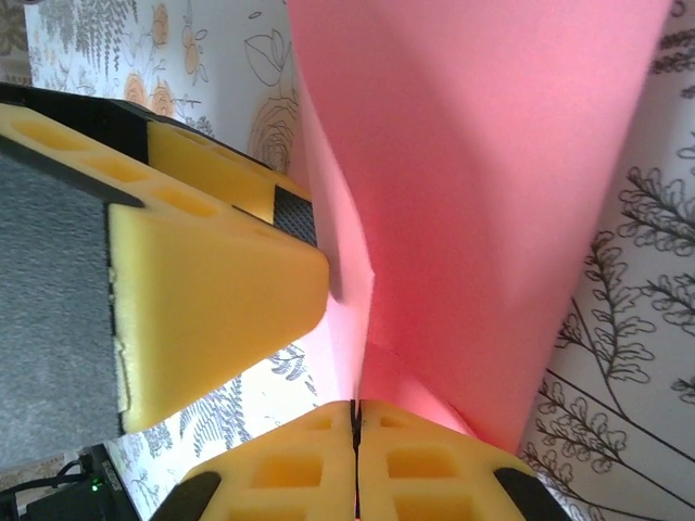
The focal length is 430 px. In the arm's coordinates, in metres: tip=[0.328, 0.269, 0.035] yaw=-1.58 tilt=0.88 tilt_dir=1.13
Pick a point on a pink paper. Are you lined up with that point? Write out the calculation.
Pink paper: at (471, 119)
Where the gripper would land, going straight down: (411, 395)
Gap right in the picture ≈ 0.016 m
Gap up in the picture ≈ 0.064 m
Picture right, in the arm's axes = (cos(yaw), sin(yaw)) = (cos(-1.58), sin(-1.58)) = (-0.009, -1.000)
Picture up, in the arm's axes = (-sin(yaw), cos(yaw)) = (1.000, -0.009)
Move = gap right * picture right + gap up * picture up = 0.016 * (-0.009, -1.000) + 0.064 * (1.000, -0.009) = (0.064, -0.017) m
Target = tip + move = (0.328, 0.269) + (0.064, -0.017) = (0.392, 0.252) m
Distance to move = sqrt(0.064^2 + (-0.017)^2) = 0.066 m
Lined up (within 0.02 m)? 0.066 >= 0.02, so no
